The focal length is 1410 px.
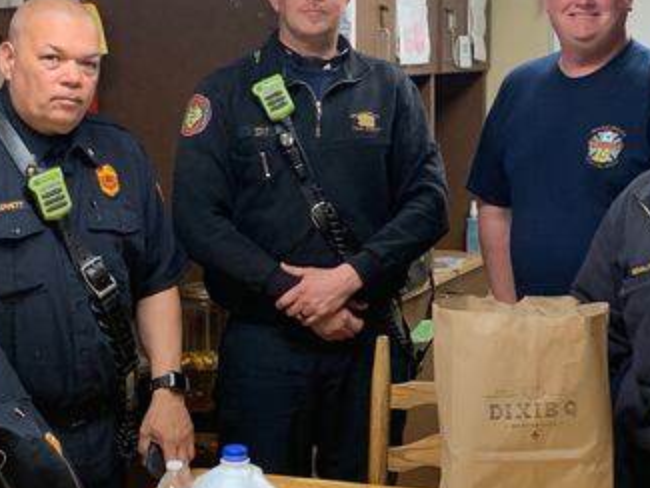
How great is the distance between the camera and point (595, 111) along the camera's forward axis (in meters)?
2.96

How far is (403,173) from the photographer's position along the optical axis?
312 centimetres

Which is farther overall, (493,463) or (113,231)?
(113,231)

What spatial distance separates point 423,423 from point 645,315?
1892mm

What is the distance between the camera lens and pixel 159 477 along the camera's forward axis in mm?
2628

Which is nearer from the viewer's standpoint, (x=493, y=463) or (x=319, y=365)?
(x=493, y=463)

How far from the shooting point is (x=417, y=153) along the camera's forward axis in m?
3.11

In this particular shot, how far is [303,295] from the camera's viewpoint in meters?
2.91

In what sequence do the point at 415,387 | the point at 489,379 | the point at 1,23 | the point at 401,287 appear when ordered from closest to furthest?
1. the point at 489,379
2. the point at 415,387
3. the point at 401,287
4. the point at 1,23

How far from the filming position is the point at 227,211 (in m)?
3.03

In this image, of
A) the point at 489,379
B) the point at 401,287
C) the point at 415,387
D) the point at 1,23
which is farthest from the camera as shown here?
the point at 1,23

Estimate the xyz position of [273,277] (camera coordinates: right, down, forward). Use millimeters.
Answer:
(-107, 68, 2920)

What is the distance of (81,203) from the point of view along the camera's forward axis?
264cm

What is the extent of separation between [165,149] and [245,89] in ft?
2.04

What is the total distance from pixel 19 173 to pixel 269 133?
2.02 ft

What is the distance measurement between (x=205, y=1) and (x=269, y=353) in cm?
97

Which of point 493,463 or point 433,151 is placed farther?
point 433,151

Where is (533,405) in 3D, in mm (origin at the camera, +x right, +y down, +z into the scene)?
(295, 228, 1996)

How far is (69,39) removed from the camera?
8.41ft

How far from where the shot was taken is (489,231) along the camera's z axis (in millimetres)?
3201

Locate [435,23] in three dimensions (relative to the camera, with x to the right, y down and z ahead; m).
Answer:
(0.34, -0.68, 4.35)

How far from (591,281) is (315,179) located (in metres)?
0.82

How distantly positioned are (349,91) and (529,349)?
3.92 feet
